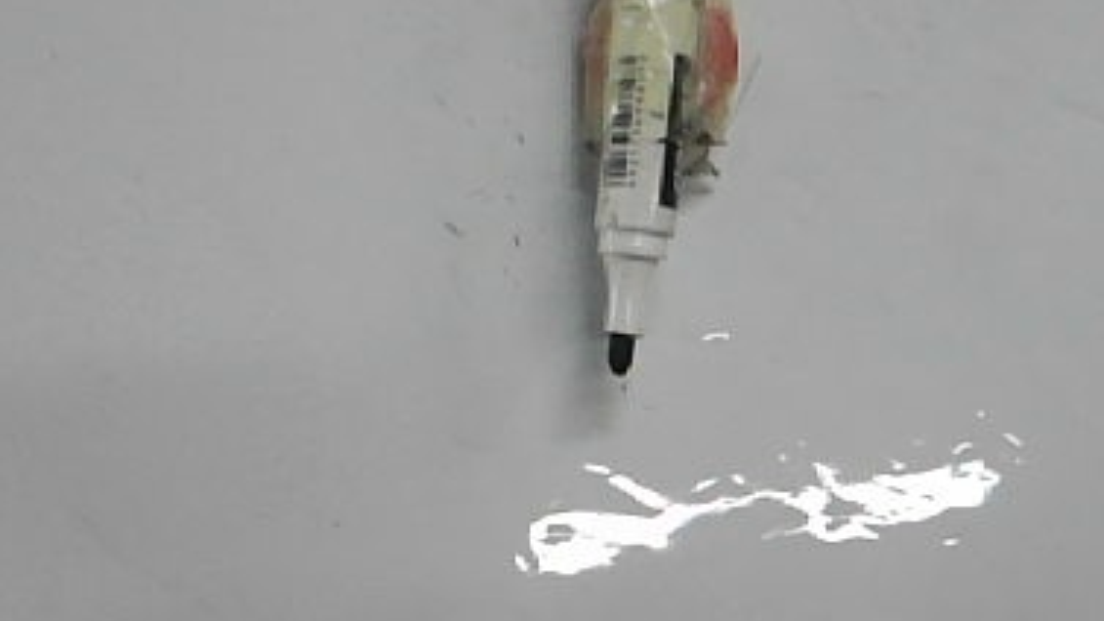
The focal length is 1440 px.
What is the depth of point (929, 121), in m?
0.290
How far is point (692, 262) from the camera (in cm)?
28.1
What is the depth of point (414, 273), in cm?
27.3
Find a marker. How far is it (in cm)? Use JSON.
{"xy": [663, 39], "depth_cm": 25.8}
